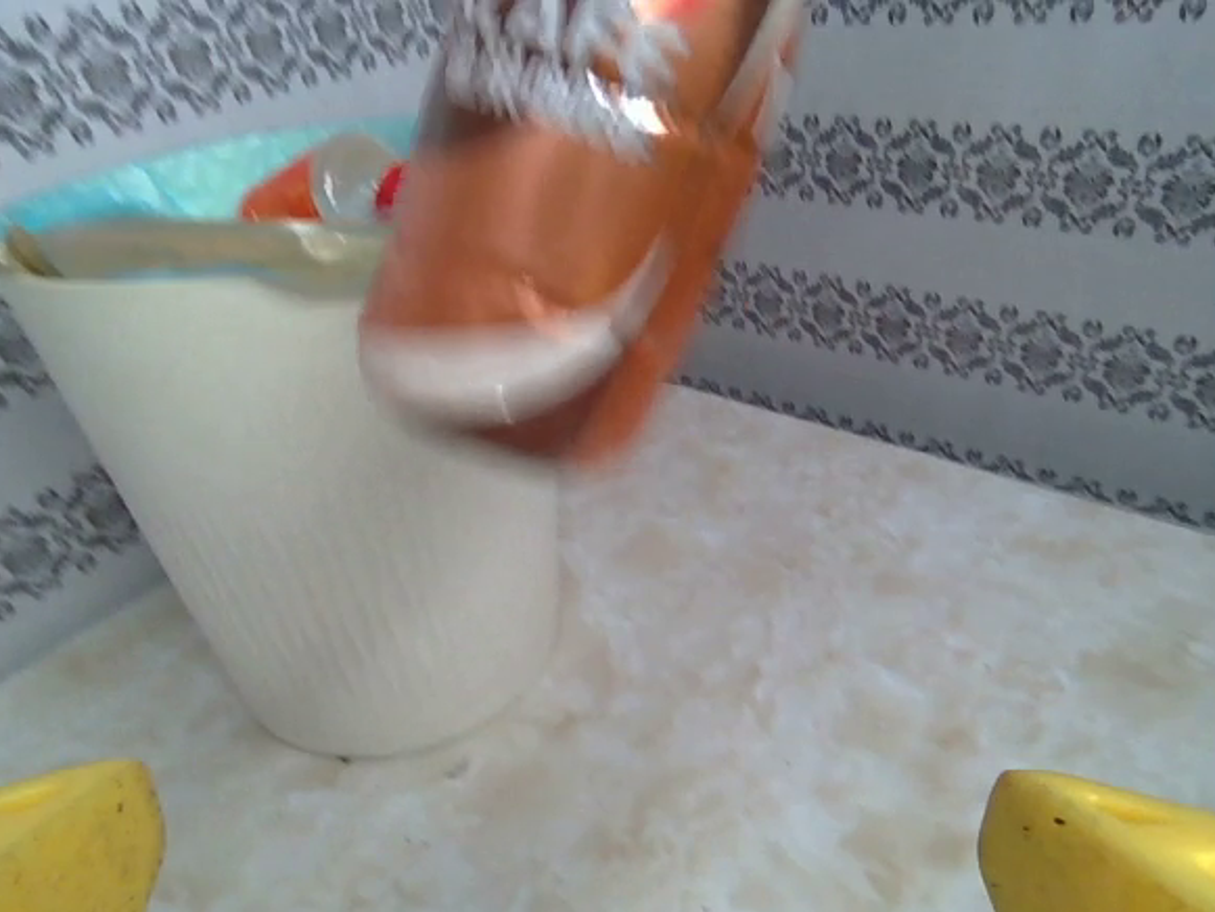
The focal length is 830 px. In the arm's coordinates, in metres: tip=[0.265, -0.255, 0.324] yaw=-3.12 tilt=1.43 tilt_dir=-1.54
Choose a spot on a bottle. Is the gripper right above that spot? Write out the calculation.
Bottle: at (584, 166)
Where the gripper would land: below the image
Error right in the image ≈ 0.005 m
Error up in the image ≈ 0.069 m
Image right, in the arm's axes = (cos(yaw), sin(yaw)) = (cos(-3.12), sin(-3.12)) = (-1.000, -0.022)
Image up, in the arm's axes = (-sin(yaw), cos(yaw)) = (0.022, -1.000)
Move = error right · image right + error up · image up = 0.005 · (-1.000, -0.022) + 0.069 · (0.022, -1.000) = (-0.003, -0.069) m
Target = tip + move = (0.265, -0.255) + (-0.003, -0.069) = (0.262, -0.324) m
Length of the move = √((-0.003)² + (-0.069)²) = 0.069 m
Lined up (within 0.02 m)? 0.069 ≥ 0.02, so no
